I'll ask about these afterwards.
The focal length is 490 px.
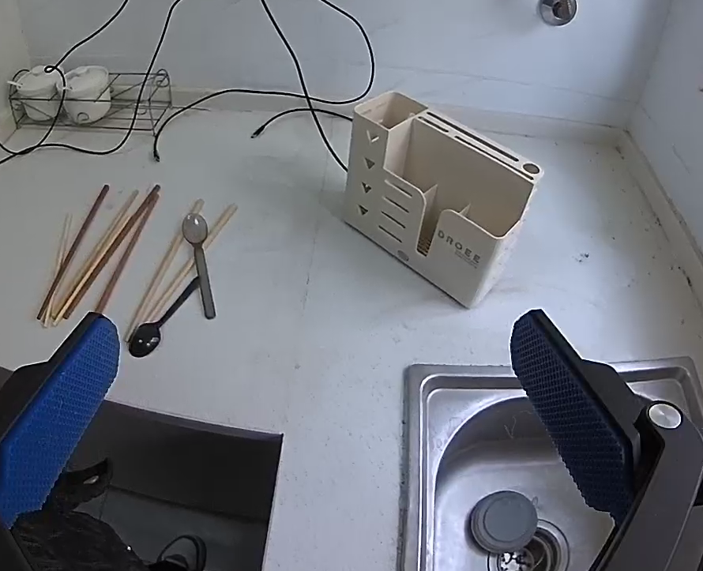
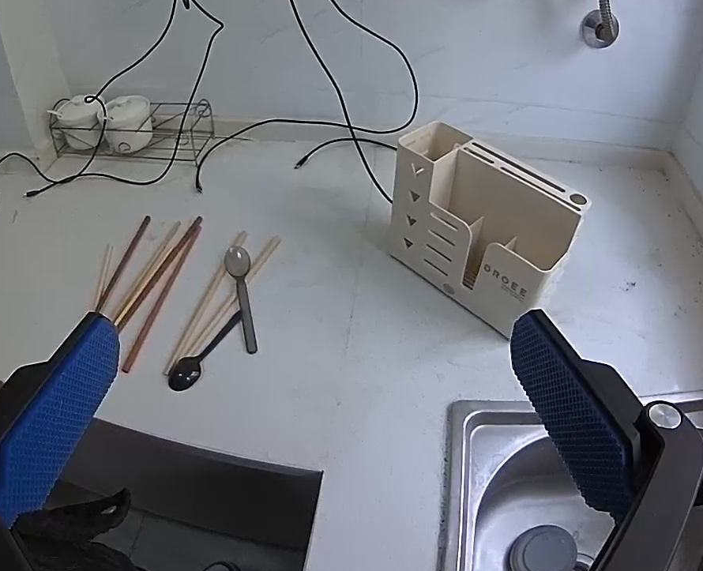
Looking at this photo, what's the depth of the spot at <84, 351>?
9.3 centimeters.
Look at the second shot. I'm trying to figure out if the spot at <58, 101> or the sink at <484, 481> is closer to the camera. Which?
The sink at <484, 481>.
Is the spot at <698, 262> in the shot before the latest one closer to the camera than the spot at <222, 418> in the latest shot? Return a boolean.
False
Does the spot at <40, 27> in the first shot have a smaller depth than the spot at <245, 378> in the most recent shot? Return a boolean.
False
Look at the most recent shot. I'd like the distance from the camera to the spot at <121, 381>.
48.9 centimeters.
